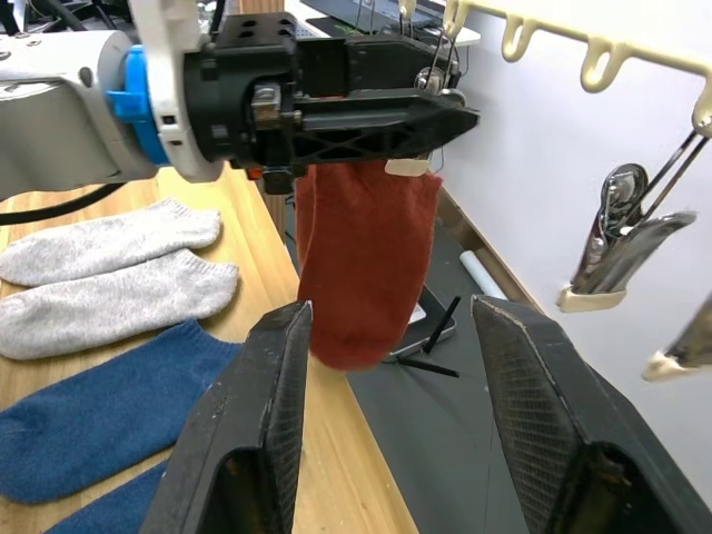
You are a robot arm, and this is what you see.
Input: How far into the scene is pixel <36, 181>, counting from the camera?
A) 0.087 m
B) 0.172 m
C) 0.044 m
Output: B
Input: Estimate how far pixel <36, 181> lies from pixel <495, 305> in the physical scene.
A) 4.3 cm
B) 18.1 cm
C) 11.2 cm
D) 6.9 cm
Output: B
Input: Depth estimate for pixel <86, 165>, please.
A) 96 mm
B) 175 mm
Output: B
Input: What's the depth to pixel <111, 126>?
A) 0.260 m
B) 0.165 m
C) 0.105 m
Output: B
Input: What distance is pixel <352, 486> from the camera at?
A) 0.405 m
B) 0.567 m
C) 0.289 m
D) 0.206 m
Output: C
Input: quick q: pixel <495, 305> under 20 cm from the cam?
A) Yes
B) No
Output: A
